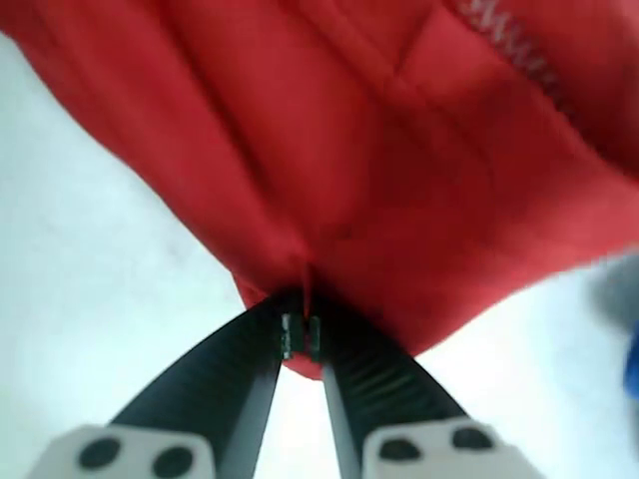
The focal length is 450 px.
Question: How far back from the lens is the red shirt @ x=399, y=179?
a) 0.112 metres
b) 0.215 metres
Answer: a)

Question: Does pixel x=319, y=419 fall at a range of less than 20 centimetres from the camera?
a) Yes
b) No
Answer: a)

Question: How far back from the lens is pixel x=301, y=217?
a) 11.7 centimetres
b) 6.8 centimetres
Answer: a)

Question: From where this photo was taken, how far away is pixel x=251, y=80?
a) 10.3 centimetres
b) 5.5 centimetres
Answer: a)

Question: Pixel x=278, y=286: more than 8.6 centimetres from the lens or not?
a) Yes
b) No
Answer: a)

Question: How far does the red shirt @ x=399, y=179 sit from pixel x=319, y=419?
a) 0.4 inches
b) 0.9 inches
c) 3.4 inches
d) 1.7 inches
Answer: c)

